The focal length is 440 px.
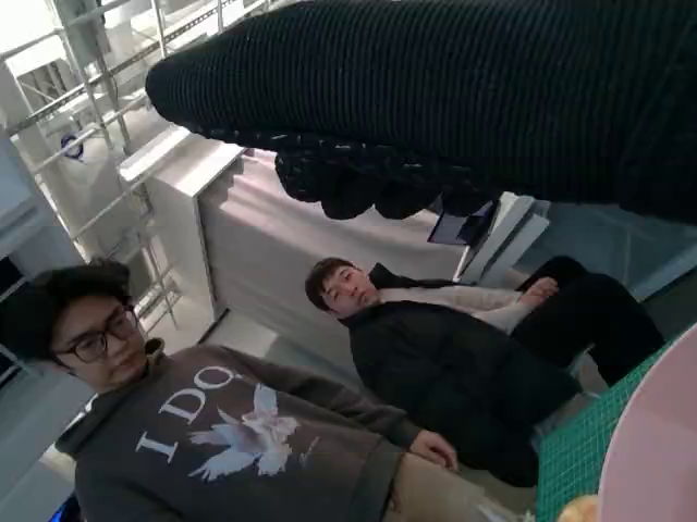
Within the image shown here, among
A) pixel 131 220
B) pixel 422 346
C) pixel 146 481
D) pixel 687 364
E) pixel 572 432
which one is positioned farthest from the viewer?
pixel 131 220

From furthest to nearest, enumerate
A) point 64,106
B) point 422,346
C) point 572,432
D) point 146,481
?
point 64,106, point 422,346, point 146,481, point 572,432

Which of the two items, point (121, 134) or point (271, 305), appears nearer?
point (121, 134)

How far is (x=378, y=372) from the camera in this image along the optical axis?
1277 mm

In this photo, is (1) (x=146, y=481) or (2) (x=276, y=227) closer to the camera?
(1) (x=146, y=481)

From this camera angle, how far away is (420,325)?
1.280 metres

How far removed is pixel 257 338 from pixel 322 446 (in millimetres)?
4279

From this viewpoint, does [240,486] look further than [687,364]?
Yes

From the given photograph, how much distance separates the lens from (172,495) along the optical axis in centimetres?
70.3

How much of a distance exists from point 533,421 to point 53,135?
295.4cm

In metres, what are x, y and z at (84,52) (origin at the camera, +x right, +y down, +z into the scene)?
(-1.507, -1.187, 2.496)

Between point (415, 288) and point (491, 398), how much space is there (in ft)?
1.658

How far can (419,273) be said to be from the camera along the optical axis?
3511 millimetres

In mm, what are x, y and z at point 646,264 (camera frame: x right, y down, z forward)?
(1276, 23, 1856)

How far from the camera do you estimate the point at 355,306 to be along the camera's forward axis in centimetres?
139.9

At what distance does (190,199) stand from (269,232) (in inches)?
25.47

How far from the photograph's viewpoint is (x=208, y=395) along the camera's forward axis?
2.717 feet

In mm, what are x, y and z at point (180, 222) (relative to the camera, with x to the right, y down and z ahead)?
(-1405, -312, 3675)

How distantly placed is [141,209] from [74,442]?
3212 mm

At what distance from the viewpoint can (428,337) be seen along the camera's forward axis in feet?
4.122

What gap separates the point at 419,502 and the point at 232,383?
1.384ft

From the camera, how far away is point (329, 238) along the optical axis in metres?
3.551

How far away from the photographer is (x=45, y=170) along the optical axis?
8.529 ft
